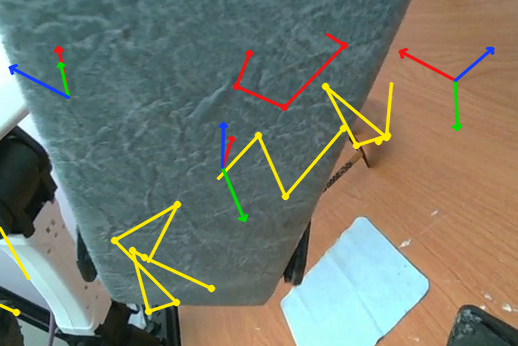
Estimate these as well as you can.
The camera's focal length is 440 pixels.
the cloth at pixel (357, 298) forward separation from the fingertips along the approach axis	24.2 cm.
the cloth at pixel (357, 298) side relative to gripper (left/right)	Right.
